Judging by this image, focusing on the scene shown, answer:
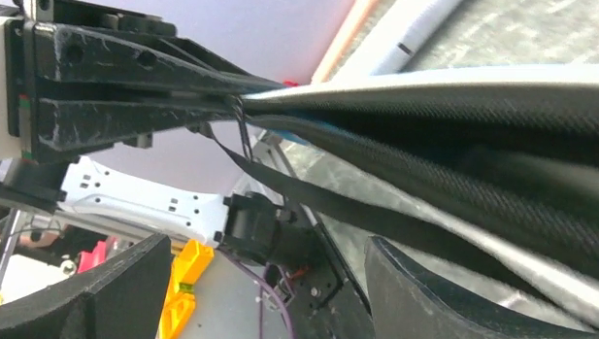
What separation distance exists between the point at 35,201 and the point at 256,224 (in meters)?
0.257

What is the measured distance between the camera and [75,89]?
18.1 centimetres

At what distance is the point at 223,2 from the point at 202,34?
62 millimetres

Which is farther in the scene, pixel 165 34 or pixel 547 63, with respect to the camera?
pixel 547 63

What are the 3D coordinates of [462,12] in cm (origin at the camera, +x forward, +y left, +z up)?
(56.8, -21.2, 20.5)

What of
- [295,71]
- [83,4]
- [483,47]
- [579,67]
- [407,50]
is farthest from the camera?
[295,71]

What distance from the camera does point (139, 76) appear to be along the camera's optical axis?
0.196 metres

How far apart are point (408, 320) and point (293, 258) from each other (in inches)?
19.54

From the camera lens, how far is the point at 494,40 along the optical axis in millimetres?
509

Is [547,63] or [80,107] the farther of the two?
[547,63]

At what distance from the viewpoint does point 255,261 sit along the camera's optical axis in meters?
0.552

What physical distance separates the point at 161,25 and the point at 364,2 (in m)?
0.565

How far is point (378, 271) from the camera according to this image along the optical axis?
0.125 m

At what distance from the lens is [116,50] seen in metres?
0.186

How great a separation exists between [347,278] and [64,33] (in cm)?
44.7

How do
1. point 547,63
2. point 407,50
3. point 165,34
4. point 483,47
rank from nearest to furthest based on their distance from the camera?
point 165,34 < point 547,63 < point 483,47 < point 407,50

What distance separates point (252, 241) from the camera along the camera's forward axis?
52.6 cm

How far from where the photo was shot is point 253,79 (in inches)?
9.39

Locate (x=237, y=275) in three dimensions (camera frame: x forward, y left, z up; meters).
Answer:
(0.745, 0.112, -0.190)

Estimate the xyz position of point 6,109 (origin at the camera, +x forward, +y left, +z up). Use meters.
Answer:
(0.177, 0.127, 0.026)

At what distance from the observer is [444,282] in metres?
0.100

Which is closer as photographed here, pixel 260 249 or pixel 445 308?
pixel 445 308

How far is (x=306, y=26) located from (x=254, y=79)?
56.0 centimetres
